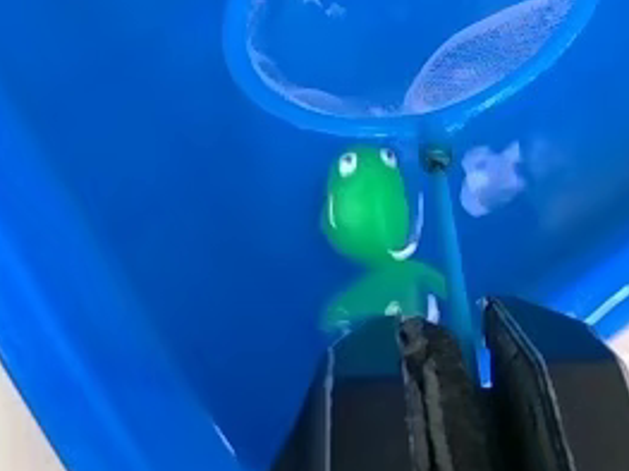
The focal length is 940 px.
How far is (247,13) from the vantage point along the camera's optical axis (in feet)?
0.59

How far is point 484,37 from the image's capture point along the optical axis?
0.552ft

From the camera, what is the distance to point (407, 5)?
19.2 centimetres

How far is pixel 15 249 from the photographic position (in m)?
0.14

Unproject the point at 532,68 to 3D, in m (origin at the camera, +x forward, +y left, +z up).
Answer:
(0.144, -0.034, 0.026)

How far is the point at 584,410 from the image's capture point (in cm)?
6.7

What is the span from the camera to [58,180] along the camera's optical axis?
0.21 meters

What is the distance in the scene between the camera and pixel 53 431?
0.13m

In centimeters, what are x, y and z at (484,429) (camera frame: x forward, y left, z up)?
(7.3, -1.4, -1.5)

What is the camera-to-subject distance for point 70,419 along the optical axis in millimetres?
133

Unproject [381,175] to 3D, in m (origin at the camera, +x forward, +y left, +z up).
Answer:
(0.164, -0.012, 0.010)

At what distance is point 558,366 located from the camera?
71 mm
